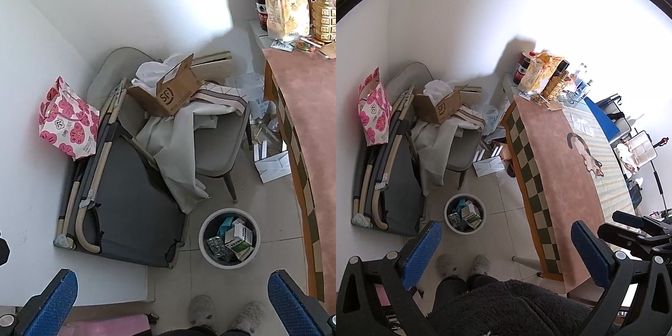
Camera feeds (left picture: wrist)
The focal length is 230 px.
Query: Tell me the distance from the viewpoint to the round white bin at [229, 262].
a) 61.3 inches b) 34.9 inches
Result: b)
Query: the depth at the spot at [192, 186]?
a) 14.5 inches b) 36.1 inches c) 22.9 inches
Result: b)
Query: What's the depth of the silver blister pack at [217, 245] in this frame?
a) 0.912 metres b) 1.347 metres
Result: a)
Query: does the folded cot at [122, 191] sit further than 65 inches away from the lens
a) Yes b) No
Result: b)
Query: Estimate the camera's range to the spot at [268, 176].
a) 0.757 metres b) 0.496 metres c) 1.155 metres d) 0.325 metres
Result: c)
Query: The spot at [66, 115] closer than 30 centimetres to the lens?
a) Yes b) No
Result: b)
